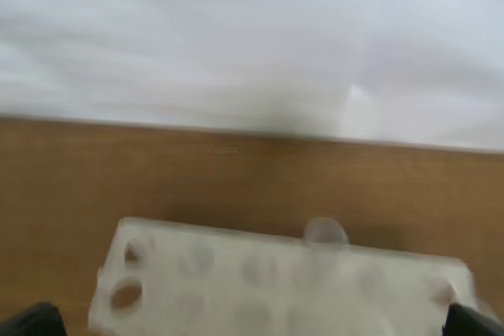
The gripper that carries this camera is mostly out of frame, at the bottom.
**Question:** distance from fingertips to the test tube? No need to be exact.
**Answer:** ~21 centimetres

